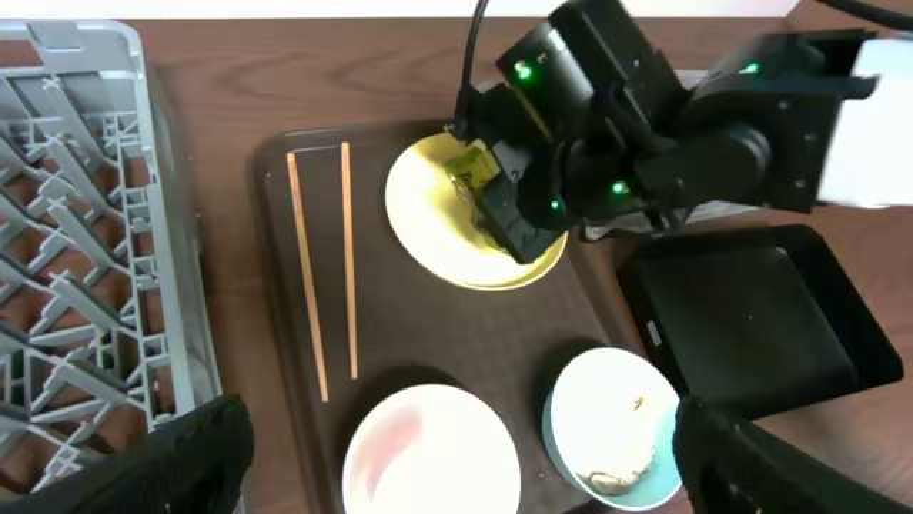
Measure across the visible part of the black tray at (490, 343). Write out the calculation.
True size ~ 28.9 cm
Edge pixels: (277, 337), (592, 307)
Size in the image = sqrt((592 - 277)**2 + (337 - 307)**2) = 316 px
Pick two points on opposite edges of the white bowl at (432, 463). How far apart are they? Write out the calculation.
True size ~ 11.4 cm
Edge pixels: (348, 449), (514, 449)
Size in the image = 514 - 348 = 166 px
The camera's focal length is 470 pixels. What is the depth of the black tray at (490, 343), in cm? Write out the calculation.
Distance from the camera = focal length * true size / size in the image = 470 * 28.9 / 316 = 43.0 cm
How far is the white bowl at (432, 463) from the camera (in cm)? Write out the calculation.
Distance from the camera = focal length * true size / size in the image = 470 * 11.4 / 166 = 32.3 cm
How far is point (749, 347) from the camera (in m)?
0.479
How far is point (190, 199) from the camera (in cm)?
39.8
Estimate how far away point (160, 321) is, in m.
0.346
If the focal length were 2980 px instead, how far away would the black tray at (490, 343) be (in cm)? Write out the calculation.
Distance from the camera = focal length * true size / size in the image = 2980 * 28.9 / 316 = 272.5 cm
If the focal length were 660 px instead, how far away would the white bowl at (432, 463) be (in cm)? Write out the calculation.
Distance from the camera = focal length * true size / size in the image = 660 * 11.4 / 166 = 45.3 cm
